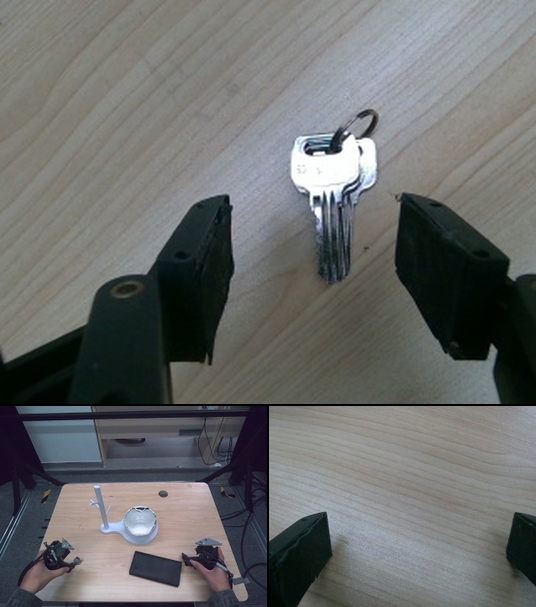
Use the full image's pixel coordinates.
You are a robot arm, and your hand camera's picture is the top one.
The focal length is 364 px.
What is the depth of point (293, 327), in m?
0.13
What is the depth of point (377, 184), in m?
0.13
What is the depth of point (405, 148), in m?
0.13
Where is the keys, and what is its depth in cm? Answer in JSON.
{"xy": [332, 189], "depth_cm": 12.9}
